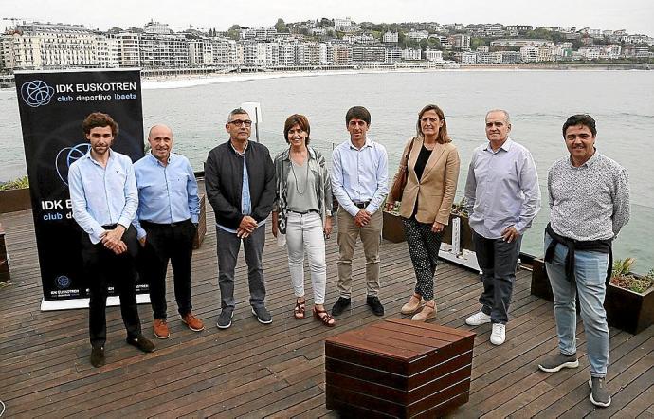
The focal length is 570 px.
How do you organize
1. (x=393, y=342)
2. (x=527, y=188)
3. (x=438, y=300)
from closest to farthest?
(x=393, y=342)
(x=527, y=188)
(x=438, y=300)

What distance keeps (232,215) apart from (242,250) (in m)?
2.14

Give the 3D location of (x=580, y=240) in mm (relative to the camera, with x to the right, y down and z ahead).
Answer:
(1317, 160, 2967)

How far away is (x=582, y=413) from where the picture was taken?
2969mm

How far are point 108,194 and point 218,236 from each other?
792 millimetres

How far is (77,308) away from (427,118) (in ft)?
9.50

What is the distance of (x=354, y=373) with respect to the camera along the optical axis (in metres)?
2.81

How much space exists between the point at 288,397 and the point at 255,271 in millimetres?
1096

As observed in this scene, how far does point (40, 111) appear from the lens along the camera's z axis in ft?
12.8

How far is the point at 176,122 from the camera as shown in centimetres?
3014

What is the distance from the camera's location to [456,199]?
22.1 ft

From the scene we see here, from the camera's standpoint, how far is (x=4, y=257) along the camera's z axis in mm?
4789

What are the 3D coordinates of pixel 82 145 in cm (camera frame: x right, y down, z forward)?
(-172, -45, 403)

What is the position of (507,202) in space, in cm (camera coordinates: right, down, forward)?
(112, -4, 353)

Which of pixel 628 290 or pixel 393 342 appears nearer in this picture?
pixel 393 342

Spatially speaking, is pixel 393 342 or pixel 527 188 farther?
pixel 527 188

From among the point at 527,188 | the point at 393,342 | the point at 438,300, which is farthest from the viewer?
the point at 438,300

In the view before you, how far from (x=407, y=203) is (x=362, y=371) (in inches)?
57.6

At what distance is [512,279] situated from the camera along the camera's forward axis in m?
3.72

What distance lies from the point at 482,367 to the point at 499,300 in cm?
50

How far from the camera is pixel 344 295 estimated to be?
425 centimetres

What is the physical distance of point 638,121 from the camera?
3828cm

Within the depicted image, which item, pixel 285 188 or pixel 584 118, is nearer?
pixel 584 118
